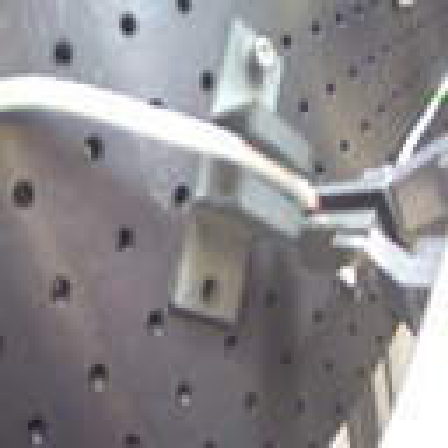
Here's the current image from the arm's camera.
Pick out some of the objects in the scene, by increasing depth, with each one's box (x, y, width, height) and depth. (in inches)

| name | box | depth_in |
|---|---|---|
| white cable | [0, 77, 318, 133] | 3.5 |
| metal screw | [252, 38, 24, 36] | 5.7 |
| white cable | [396, 77, 52, 91] | 8.9 |

